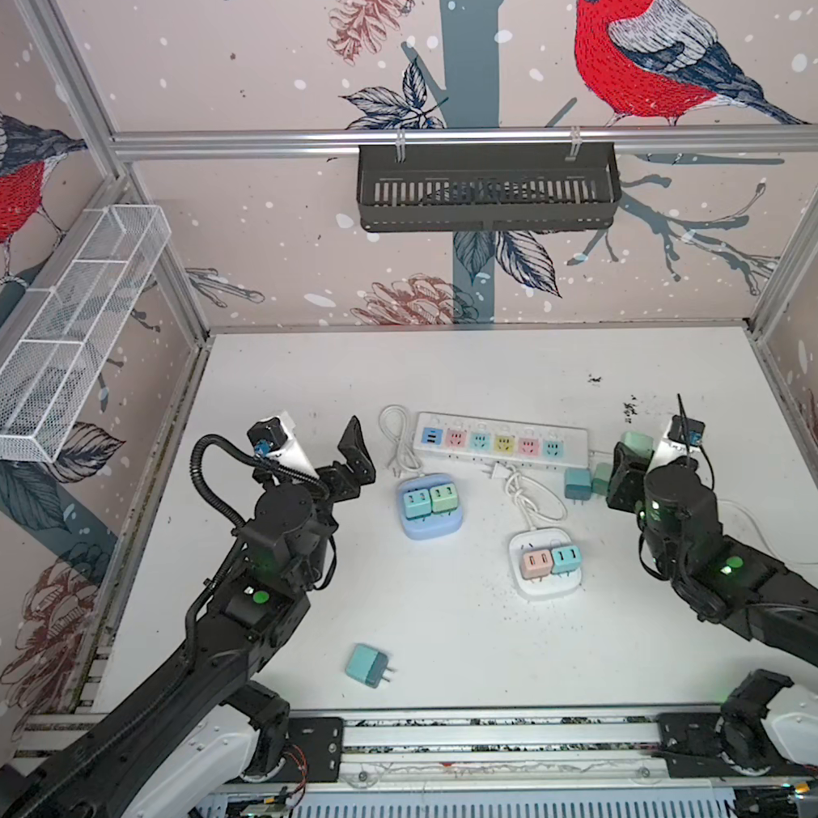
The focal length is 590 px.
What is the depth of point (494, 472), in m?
0.988
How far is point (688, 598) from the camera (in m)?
0.609
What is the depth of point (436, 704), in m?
0.789
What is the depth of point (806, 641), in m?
0.528
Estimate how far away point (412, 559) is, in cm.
92.0
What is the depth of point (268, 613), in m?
0.579
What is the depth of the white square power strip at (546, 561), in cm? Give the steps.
Endpoints: (546, 525), (546, 597)
Actual span ≈ 10.6 cm
Apparent span = 597 − 525 = 72 px
Distance = focal length × actual span ÷ apparent span = 590 × 10.6 ÷ 72 = 86.9 cm
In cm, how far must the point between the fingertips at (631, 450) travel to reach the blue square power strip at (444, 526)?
31.3
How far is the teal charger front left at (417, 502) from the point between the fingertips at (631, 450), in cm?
32.4
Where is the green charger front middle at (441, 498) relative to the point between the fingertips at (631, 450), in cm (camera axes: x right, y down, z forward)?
-26.8, 8.4, 7.8
